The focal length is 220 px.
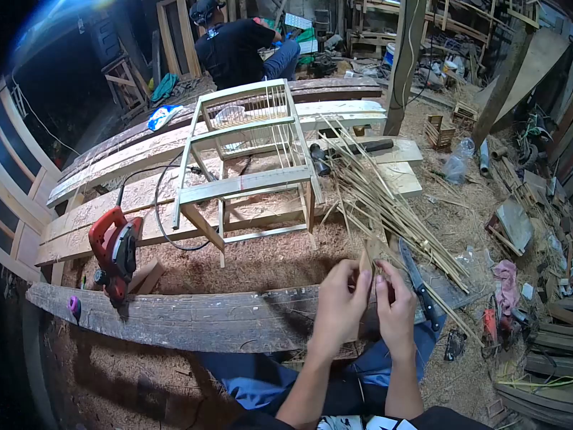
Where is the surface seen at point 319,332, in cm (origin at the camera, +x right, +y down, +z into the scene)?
(4.4, 16.7, 27.8)

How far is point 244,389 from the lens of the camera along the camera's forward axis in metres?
0.377

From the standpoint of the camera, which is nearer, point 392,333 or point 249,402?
point 392,333

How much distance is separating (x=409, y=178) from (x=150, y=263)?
1128 millimetres

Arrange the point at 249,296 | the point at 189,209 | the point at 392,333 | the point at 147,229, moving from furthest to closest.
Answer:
the point at 147,229
the point at 249,296
the point at 189,209
the point at 392,333

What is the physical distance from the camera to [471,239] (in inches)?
37.72

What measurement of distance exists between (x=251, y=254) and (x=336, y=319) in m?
0.674

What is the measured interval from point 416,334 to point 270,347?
1.101ft

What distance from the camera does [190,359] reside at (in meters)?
0.804

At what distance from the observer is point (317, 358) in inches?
10.04

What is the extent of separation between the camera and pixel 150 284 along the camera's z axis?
33.66 inches

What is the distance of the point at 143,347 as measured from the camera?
0.804 meters

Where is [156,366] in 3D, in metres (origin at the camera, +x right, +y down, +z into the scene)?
(-0.693, 0.760, 0.773)

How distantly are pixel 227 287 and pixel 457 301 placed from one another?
2.640ft

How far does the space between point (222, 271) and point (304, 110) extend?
70.5cm

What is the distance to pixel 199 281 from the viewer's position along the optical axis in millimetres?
849

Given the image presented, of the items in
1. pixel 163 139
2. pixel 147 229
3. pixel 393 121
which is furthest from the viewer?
pixel 393 121

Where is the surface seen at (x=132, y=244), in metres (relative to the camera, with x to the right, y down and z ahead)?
(-0.430, 0.078, 0.497)

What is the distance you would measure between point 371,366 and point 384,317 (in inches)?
10.14

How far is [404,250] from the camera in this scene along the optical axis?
0.434 meters

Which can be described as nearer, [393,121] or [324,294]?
[324,294]

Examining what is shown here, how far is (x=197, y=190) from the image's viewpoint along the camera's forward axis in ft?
1.032

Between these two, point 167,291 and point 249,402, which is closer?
point 249,402
